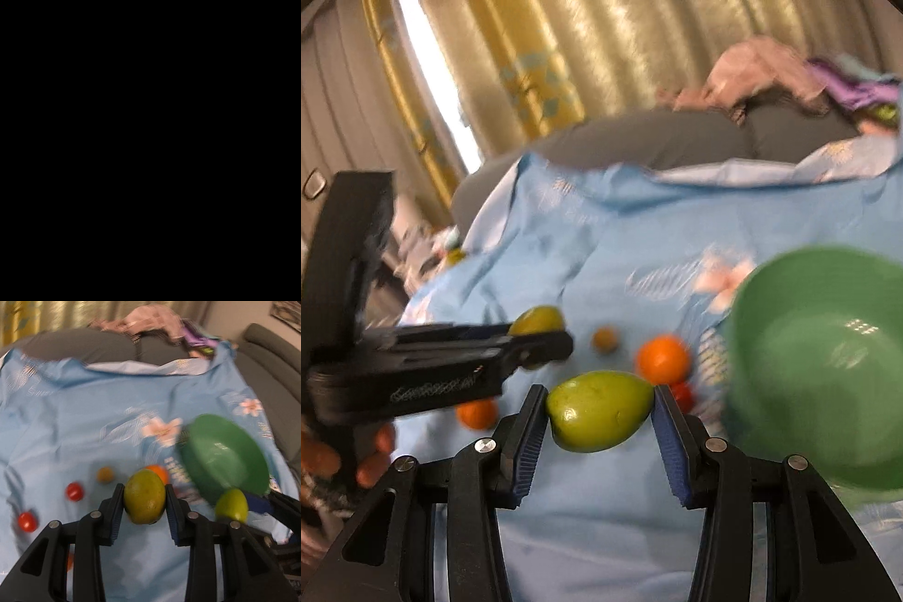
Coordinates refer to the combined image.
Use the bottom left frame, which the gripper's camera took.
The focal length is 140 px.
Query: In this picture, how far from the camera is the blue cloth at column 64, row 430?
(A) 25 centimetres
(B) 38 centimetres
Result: A
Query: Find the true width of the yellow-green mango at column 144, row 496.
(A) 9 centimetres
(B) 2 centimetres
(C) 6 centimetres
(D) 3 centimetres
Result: D
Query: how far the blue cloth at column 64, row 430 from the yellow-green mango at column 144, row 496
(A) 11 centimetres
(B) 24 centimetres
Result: B
